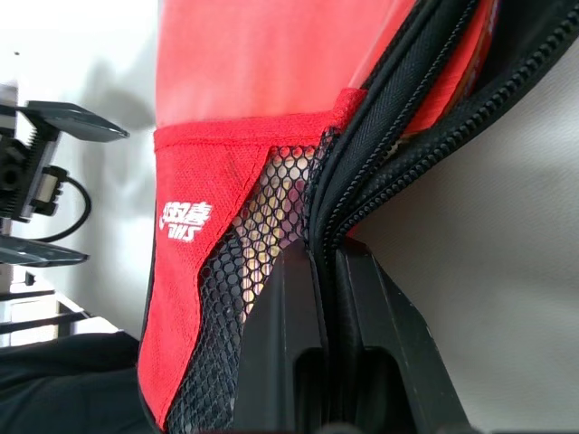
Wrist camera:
Query: How far does pixel x=364, y=316 lie from the point of view of this shot?
Result: It's roughly 2.6 inches from the lens.
Query: How far does pixel x=464, y=226 lie from the point of view of this shot?
Result: It's roughly 4.1 inches from the lens.
Query: How far does pixel x=175, y=346 lie from the point of view of this shot?
Result: It's roughly 5.2 inches from the lens.
Query: How far does pixel x=141, y=177 lie from the point of view of this shot?
Result: It's roughly 10.7 inches from the lens.
Query: How far does pixel x=512, y=185 lie from the point of view of this shot?
Result: It's roughly 3.8 inches from the lens.
Query: How far does pixel x=162, y=383 lie from the point of view of this shot?
Result: It's roughly 5.3 inches from the lens.
